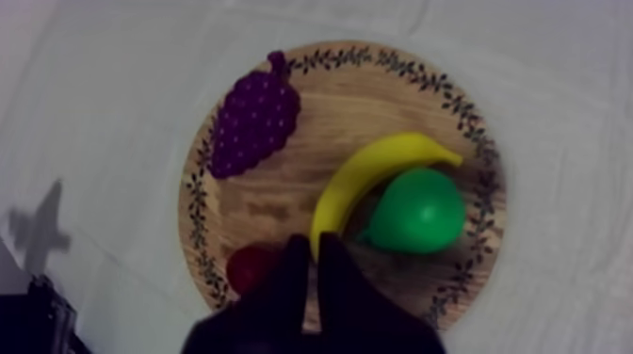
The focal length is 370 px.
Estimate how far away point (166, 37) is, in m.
0.423
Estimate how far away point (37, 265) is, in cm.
41.0
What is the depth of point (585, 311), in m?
0.252
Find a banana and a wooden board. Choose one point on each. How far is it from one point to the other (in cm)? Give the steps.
Banana: at (405, 150), depth ~ 28.5 cm
Wooden board: at (377, 93), depth ~ 33.0 cm
Offset across the image ~ 5.8 cm
Depth offset = 33.0 - 28.5 = 4.5 cm
Distance = sqrt(offset across the image**2 + depth offset**2) = sqrt(5.8**2 + 4.5**2) = 7.3 cm
